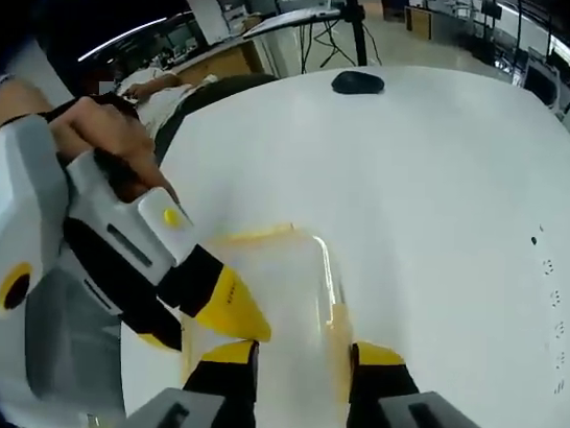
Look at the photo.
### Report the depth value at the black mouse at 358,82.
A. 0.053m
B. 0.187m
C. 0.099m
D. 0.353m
D.

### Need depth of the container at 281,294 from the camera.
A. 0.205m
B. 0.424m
A.

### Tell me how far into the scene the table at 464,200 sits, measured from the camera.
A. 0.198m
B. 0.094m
A.

